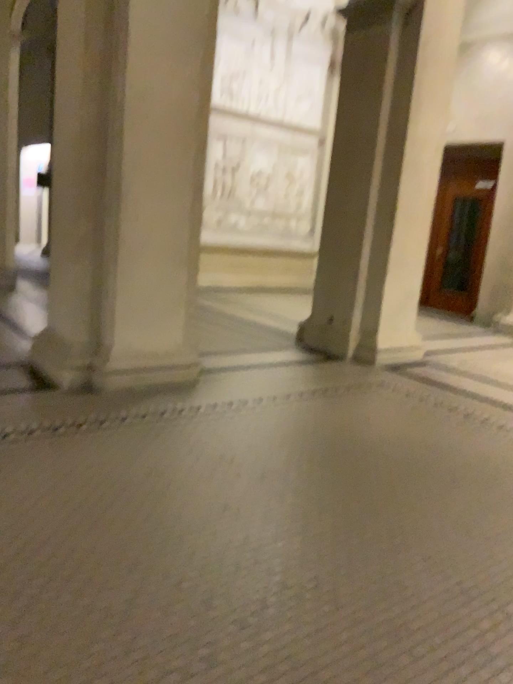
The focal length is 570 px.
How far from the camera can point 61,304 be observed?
3740 millimetres

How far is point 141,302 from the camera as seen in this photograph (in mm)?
3812

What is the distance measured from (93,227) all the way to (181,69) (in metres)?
1.16

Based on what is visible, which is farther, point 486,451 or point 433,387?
point 433,387

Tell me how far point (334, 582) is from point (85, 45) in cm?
333

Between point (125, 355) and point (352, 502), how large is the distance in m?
1.90

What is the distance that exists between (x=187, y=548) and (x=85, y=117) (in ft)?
8.95

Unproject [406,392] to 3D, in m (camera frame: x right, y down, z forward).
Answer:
(1.17, 0.45, 4.46)

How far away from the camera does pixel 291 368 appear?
4.83 meters

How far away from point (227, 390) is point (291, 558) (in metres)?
2.08

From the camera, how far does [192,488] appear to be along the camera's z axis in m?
2.53

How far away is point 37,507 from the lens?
223 cm

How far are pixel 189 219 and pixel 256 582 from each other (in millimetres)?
2639

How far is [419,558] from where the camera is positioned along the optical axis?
214 centimetres

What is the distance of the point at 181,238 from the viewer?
3.91 meters

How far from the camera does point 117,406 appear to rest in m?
3.52

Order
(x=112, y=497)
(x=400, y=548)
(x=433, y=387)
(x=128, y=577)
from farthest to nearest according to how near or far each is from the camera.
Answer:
1. (x=433, y=387)
2. (x=112, y=497)
3. (x=400, y=548)
4. (x=128, y=577)

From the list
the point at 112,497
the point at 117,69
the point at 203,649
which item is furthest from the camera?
the point at 117,69

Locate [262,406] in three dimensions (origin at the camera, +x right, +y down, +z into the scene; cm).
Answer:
(4, 47, 381)

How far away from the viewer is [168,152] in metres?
3.72

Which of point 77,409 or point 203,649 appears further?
point 77,409

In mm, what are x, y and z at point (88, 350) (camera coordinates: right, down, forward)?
(-1098, 102, 3768)

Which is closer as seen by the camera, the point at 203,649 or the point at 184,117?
the point at 203,649
